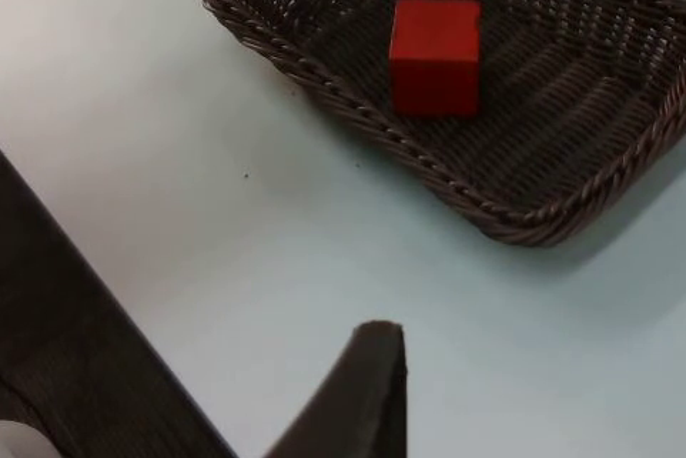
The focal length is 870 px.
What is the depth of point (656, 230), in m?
0.469
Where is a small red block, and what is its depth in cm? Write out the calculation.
Pixel: (434, 54)
Opposite edges: (433, 115), (435, 1)
Apparent size = √((435 − 433)² + (115 − 1)²) = 114 px
True size ≈ 6.6 cm
Distance from the camera = focal length × true size / apparent size = 870 × 6.6 / 114 = 50.4 cm
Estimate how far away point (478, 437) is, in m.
0.395
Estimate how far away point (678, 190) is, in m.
0.486
